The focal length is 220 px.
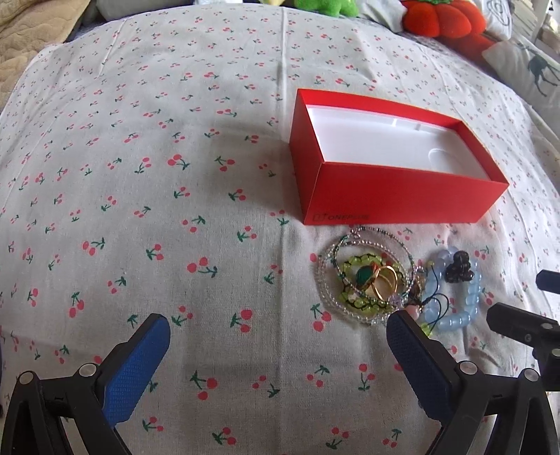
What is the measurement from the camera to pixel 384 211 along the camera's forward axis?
17.2 centimetres

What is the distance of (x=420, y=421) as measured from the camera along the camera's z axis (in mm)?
107

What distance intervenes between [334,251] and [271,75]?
0.761ft

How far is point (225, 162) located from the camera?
0.622 feet

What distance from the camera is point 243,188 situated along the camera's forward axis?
0.591 ft

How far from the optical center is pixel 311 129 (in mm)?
150

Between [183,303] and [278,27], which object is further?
[278,27]

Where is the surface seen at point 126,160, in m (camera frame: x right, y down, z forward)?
(-0.128, -0.062, 0.181)

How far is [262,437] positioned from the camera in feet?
0.33

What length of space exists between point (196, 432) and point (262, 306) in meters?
0.08

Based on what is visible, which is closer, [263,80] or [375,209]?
[375,209]

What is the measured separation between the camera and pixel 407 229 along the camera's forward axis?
0.19m

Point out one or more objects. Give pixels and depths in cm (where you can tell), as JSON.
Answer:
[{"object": "open red box", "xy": [402, 195], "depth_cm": 15.8}, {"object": "pale blue bead bracelet", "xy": [459, 308]}]

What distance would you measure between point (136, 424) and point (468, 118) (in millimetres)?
551

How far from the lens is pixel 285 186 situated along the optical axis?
190mm

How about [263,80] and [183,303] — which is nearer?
[183,303]

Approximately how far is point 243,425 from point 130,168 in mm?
198

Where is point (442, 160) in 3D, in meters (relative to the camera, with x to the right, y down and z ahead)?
(0.146, -0.068, 0.190)
